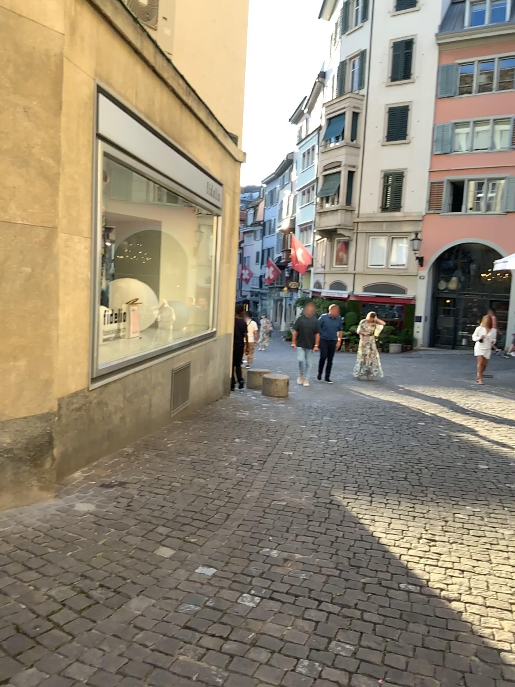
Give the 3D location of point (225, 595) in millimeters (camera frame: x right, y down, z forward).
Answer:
(-152, 1264, 2799)

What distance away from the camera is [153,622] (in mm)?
2502

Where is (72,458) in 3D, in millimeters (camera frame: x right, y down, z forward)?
(-1404, 938, 4387)

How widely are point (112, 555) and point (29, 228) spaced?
6.44 feet

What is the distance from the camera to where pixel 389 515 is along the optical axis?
414cm

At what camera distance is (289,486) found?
470cm

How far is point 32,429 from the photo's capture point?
3.63m

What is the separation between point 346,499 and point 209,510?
1.12 m

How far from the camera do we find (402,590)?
118 inches

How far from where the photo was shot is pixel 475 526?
4008 mm

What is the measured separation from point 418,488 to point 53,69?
4111mm

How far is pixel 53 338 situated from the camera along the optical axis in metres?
3.81

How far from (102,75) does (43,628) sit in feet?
12.8

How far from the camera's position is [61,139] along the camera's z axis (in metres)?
3.71

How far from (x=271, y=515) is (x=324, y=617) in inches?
53.7

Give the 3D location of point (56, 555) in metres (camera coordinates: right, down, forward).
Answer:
(-1.05, 1.15, 3.02)

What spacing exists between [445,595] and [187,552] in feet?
4.58

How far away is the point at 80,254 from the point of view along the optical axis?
14.1ft
